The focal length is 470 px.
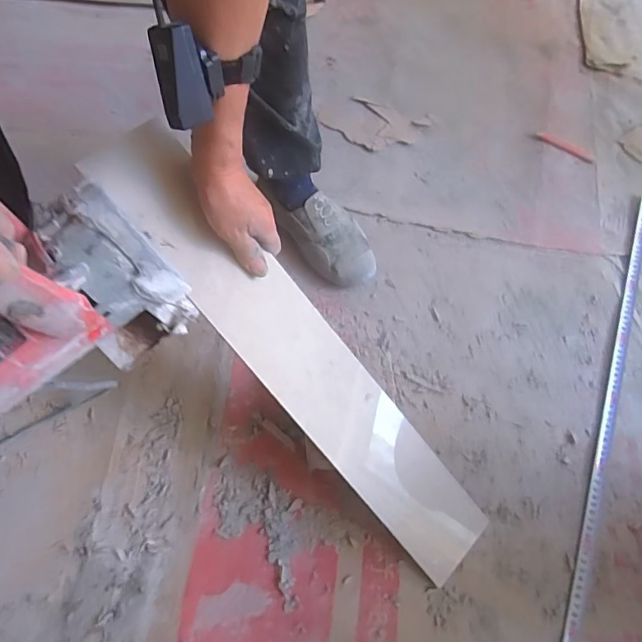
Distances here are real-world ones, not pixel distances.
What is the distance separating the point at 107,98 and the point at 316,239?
20.12 inches

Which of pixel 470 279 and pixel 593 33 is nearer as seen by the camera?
pixel 470 279

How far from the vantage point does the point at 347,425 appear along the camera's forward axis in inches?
20.25

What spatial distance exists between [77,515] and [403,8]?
3.482 ft

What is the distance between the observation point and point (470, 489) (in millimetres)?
586

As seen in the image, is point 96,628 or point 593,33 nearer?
point 96,628

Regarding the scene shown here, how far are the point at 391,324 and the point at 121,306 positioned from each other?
1.286 ft

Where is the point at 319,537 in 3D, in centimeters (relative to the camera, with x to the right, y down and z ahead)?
(-0.1, 25.9, 55.8)

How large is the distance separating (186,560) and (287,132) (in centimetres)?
53.2

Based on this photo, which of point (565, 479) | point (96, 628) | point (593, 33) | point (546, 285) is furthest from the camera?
point (593, 33)

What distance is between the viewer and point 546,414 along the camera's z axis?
62.6 centimetres

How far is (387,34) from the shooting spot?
92.8 centimetres

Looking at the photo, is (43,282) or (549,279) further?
(549,279)

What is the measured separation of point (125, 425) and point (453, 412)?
0.430 meters

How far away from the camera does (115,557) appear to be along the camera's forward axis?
1.745ft

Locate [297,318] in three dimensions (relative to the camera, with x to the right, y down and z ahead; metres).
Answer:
(-0.026, -0.002, 0.510)

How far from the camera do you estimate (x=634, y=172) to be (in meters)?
0.804

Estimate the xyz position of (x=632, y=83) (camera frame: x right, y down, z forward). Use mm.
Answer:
(587, -447, 879)

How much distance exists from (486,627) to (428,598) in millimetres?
68

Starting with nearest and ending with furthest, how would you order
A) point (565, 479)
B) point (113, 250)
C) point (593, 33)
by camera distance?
point (113, 250), point (565, 479), point (593, 33)

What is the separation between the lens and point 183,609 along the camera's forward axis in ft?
1.699

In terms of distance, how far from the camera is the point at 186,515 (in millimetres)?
556

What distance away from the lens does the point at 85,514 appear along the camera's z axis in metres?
0.554
